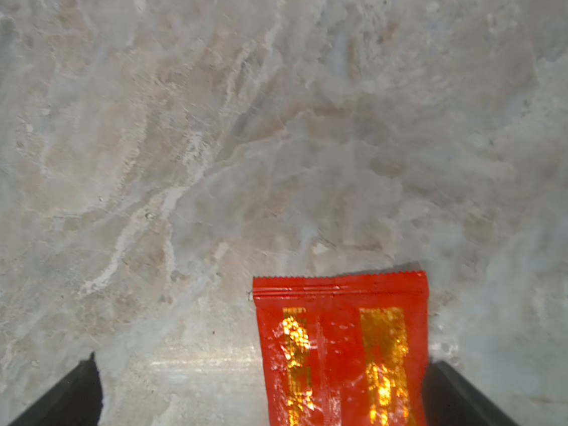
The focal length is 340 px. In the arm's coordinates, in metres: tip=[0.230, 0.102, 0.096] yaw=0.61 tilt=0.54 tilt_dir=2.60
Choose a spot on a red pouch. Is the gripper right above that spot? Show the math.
Red pouch: at (341, 328)
Spot straight below the gripper: (297, 298)
Offset right in the image ≈ 0.022 m
Offset up in the image ≈ -0.012 m
Image right, in the arm's axes = (cos(yaw), sin(yaw)) = (cos(0.61), sin(0.61)) = (0.820, 0.573)
Image up, in the arm's axes = (-sin(yaw), cos(yaw)) = (-0.573, 0.820)
Move = offset right × image right + offset up × image up = 0.022 × (0.820, 0.573) + (-0.012) × (-0.573, 0.820) = (0.025, 0.003) m
New position = tip + move = (0.230, 0.102) + (0.025, 0.003) = (0.255, 0.105) m
Length of the move = √(0.025² + 0.003²) = 0.025 m
Lined up (within 0.02 m)? 0.025 ≥ 0.02, so no
